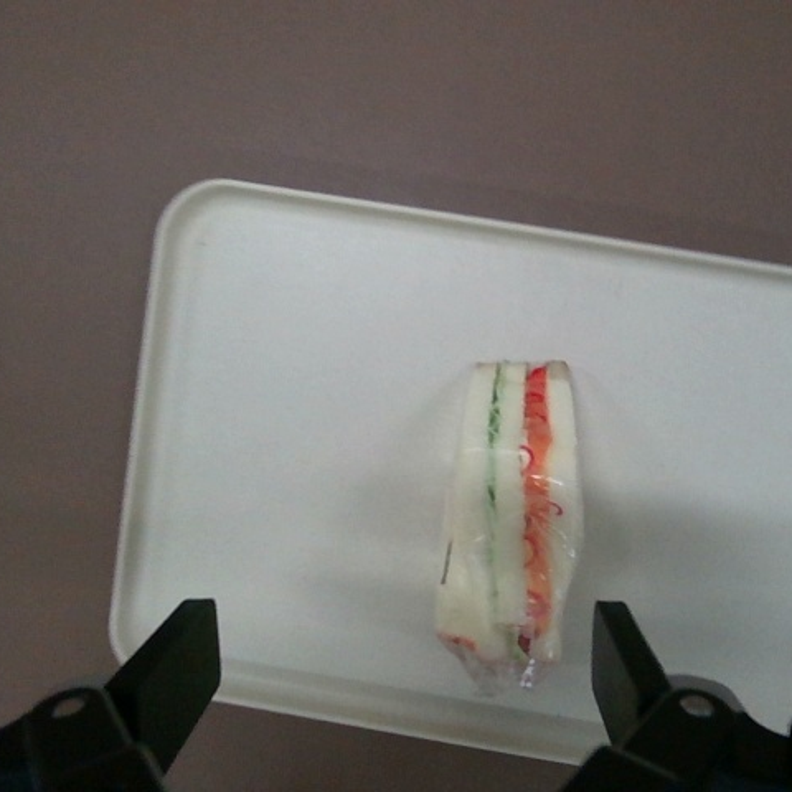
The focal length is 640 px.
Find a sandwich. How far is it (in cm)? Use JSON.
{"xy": [512, 513], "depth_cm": 26.1}
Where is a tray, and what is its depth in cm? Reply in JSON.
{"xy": [291, 414], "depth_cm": 32.7}
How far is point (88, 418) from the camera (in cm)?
33.4
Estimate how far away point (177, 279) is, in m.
0.323
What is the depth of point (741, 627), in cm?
32.3
